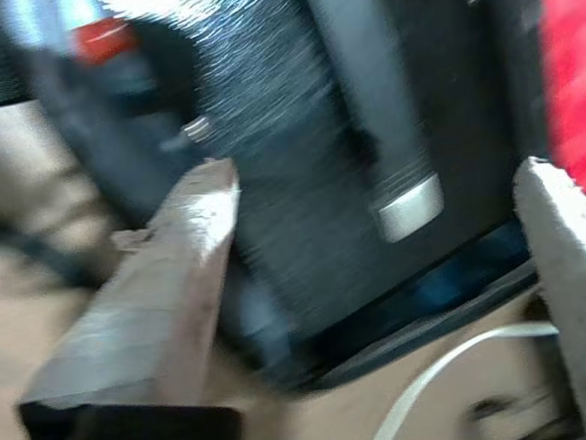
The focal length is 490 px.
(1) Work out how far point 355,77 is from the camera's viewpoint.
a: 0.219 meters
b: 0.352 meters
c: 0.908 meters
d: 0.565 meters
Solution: a
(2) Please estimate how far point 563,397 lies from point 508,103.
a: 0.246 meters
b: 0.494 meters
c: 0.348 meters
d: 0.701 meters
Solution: b
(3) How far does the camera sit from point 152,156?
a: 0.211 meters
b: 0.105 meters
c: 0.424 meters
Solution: a
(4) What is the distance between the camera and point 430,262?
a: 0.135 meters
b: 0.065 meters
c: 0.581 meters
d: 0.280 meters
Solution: d
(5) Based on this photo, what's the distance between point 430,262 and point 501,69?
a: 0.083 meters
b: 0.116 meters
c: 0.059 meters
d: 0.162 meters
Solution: b
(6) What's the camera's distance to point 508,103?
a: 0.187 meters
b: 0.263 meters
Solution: b
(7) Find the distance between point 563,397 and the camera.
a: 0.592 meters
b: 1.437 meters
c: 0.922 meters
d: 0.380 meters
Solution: a
